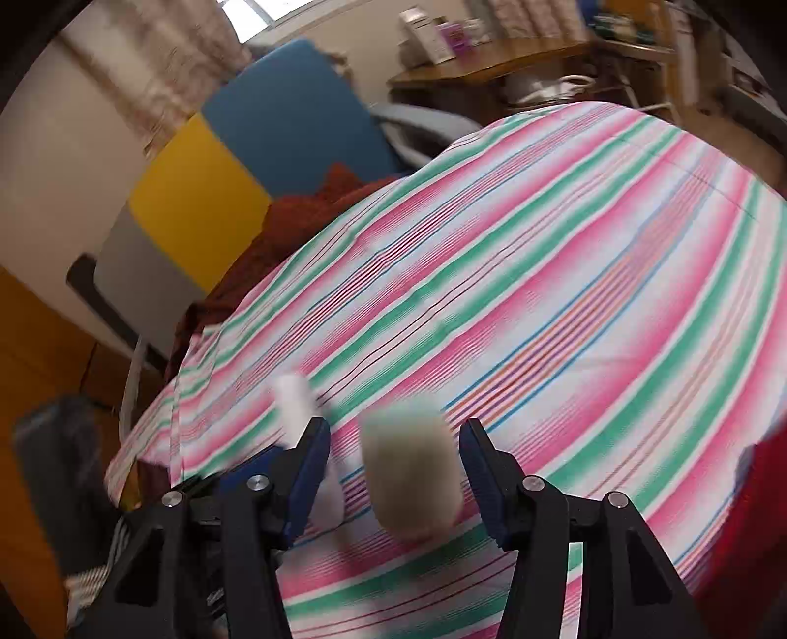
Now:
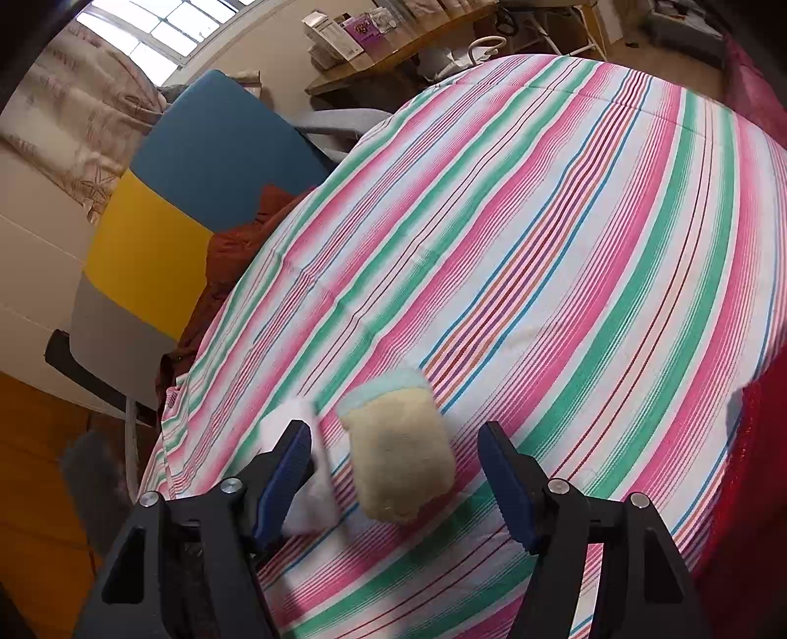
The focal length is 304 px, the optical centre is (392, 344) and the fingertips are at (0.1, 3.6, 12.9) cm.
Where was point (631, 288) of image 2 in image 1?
[683, 343]
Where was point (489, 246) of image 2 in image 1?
[570, 276]
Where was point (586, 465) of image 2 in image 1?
[622, 487]
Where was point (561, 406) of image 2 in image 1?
[613, 430]
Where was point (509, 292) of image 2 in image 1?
[583, 321]
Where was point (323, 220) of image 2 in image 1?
[406, 210]
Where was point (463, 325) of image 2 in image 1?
[538, 341]
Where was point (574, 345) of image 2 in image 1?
[631, 380]
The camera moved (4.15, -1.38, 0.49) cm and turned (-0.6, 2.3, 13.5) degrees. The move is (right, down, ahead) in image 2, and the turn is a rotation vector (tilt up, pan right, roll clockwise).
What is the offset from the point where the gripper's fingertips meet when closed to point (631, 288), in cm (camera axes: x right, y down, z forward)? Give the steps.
In image 1: (683, 343)
Lens distortion: too large to triangulate
Depth ~ 12.7 cm
Right of the camera ~ 13.3 cm
Down from the camera ~ -3.1 cm
From the fingertips = (right, down, depth) - fingertips = (13.3, -3.1, 12.7) - (0.1, 3.6, 12.9) = (13.2, -6.7, -0.2) cm
Would the fingertips close on that exact spot? no
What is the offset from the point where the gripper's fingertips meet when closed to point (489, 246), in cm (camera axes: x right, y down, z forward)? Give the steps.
In image 1: (570, 276)
Lens distortion: too large to triangulate
Depth ~ 18.8 cm
Right of the camera ~ 6.5 cm
Down from the camera ~ -6.5 cm
From the fingertips = (right, down, depth) - fingertips = (6.5, -6.5, 18.8) - (0.1, 3.6, 12.9) = (6.4, -10.1, 5.9) cm
Would the fingertips close on that exact spot? no
